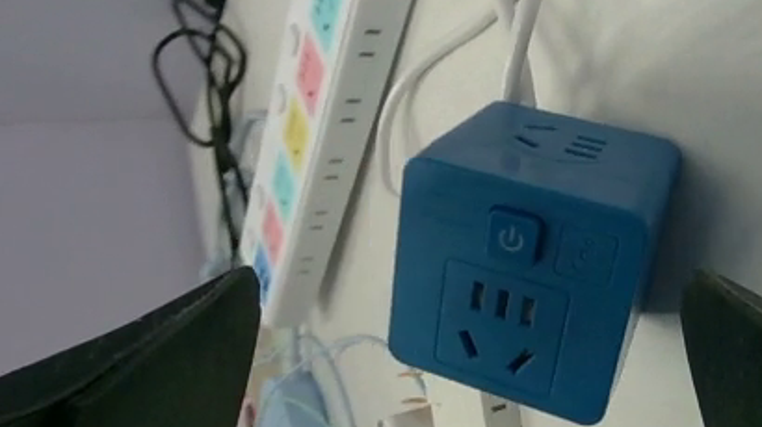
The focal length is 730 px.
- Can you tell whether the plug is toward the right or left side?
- Right
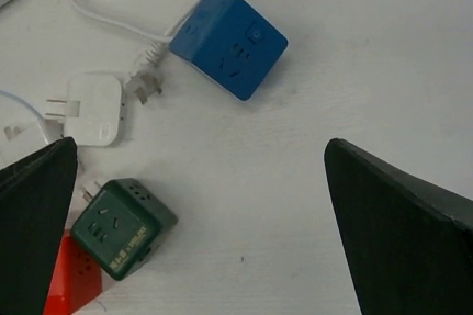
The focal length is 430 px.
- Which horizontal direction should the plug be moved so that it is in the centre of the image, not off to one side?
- Right
